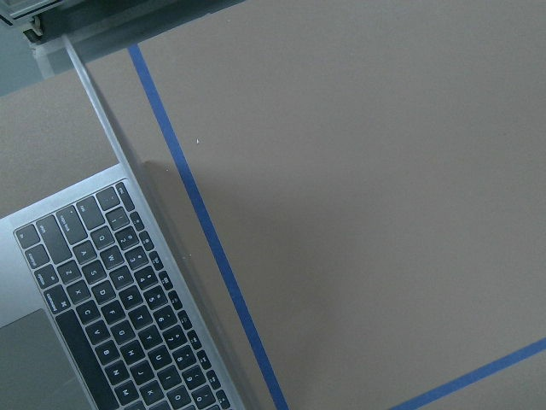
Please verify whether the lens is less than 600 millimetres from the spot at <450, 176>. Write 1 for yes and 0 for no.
1
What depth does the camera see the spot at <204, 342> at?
Roughly 350 millimetres.
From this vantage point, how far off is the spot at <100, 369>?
Roughly 345 millimetres.
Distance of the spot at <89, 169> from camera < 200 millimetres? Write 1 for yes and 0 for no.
0
